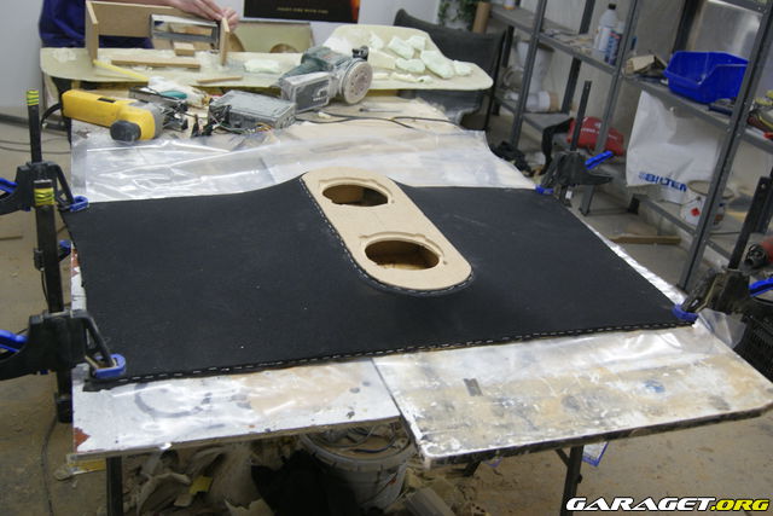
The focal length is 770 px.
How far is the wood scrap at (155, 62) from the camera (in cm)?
213.2
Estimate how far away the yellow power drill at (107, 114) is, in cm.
183.6
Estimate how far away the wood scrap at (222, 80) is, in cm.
202.8
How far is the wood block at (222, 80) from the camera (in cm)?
202.8
